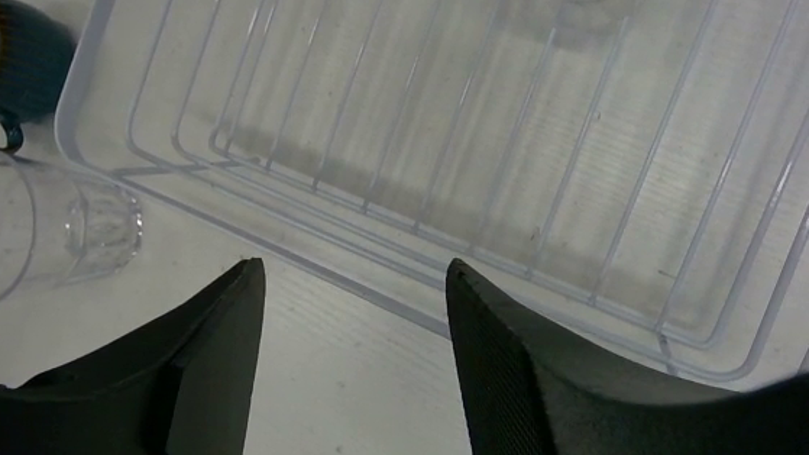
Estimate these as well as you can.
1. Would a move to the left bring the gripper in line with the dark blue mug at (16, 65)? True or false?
True.
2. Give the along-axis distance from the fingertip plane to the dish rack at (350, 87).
About 17.3 centimeters.
